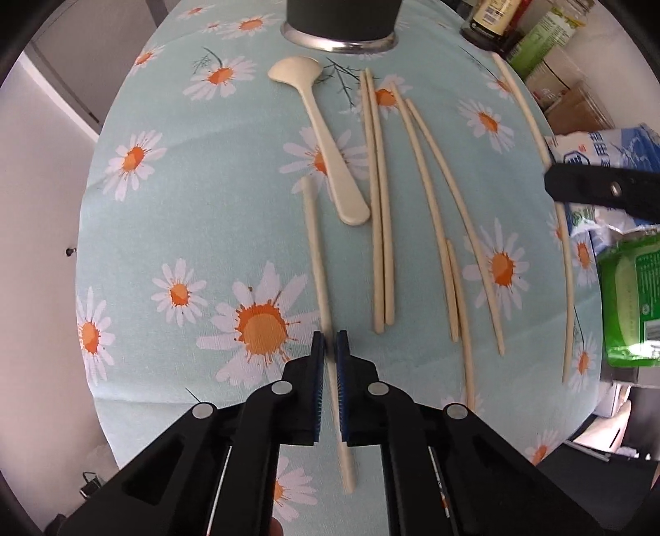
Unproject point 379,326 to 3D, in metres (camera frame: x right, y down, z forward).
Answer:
(0.025, 0.027, 0.130)

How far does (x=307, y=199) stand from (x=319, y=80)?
107 millimetres

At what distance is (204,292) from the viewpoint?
0.126 metres

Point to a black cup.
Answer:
(342, 18)

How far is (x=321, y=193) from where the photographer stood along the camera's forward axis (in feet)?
0.457

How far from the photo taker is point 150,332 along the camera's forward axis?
4.72 inches

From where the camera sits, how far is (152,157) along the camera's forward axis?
133mm

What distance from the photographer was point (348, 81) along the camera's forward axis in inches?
6.06

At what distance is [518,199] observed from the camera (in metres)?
0.153

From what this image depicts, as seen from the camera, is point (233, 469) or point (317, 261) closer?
point (233, 469)

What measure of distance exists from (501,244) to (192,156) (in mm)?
216

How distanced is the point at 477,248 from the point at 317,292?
0.104m

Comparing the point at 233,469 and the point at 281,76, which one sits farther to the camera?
the point at 281,76

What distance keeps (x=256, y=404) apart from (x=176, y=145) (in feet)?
0.557

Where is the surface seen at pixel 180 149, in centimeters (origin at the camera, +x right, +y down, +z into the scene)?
(-10.4, -8.7, 13.6)

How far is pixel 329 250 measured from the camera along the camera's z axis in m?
0.135

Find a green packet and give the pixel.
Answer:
(631, 300)

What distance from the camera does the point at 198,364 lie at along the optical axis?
0.396 feet

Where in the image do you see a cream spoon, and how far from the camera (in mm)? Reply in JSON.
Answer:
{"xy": [325, 140], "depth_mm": 140}

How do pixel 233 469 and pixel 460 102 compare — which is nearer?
pixel 233 469
